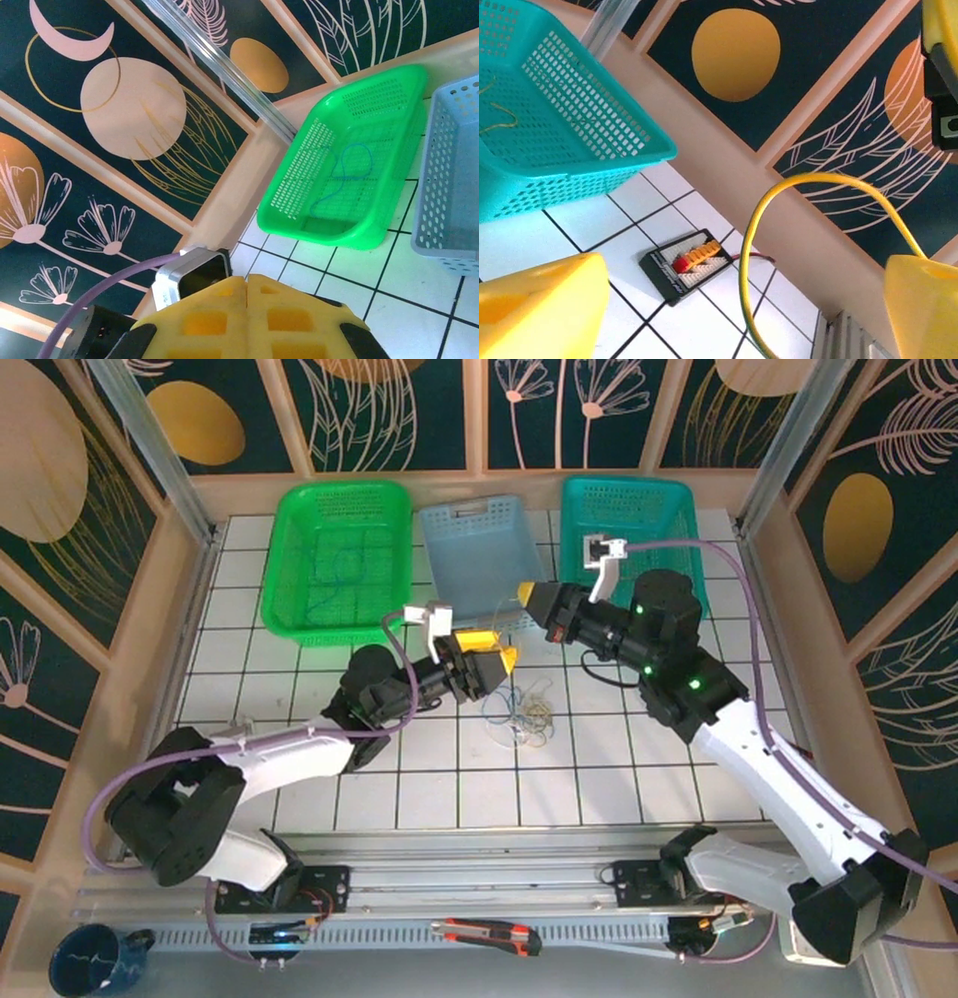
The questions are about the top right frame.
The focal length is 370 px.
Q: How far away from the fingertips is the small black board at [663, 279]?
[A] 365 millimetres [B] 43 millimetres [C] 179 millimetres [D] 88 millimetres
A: [A]
